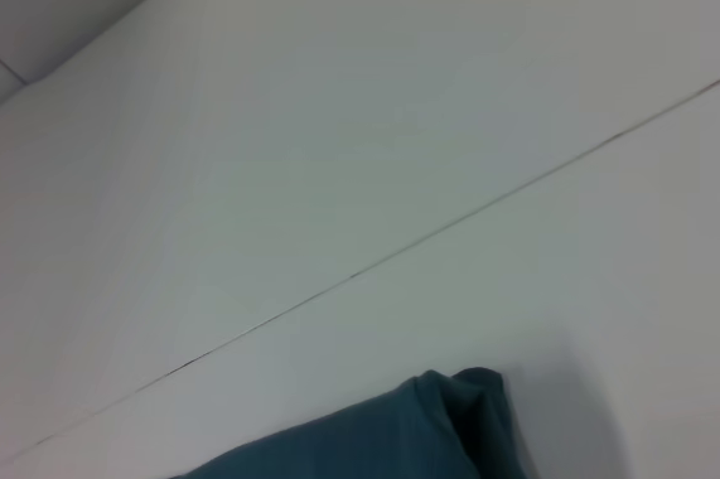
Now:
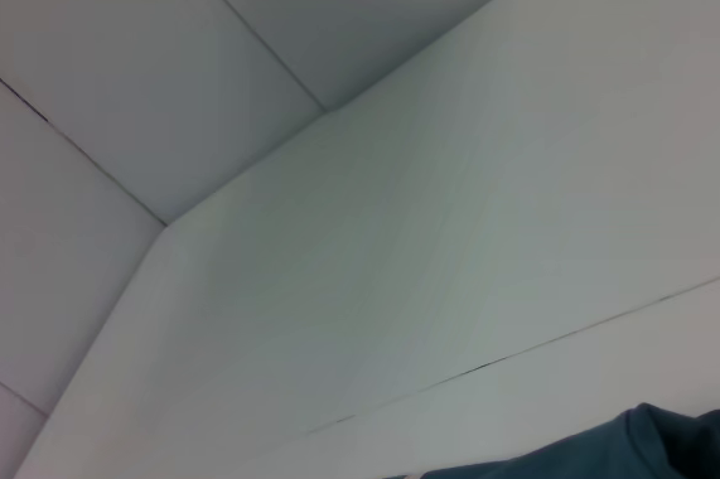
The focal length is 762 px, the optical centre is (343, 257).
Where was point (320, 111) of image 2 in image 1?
[19, 84]
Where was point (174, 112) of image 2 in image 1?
out of view
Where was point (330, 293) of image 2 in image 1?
[29, 294]
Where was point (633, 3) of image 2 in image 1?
out of view
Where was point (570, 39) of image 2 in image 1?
[269, 7]
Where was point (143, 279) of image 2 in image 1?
out of view
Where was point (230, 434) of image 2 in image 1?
out of view
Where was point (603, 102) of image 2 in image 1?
[300, 73]
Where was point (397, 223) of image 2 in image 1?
[101, 210]
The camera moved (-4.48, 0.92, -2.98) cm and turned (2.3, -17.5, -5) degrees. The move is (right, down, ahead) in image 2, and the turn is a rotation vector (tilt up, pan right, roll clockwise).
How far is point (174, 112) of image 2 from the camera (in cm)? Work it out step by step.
Match in image 1: out of view, so can't triangulate
Depth by eye ≈ 112.8 cm
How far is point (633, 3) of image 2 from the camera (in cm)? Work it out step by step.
Match in image 1: out of view, so can't triangulate
Depth by eye ≈ 63.5 cm
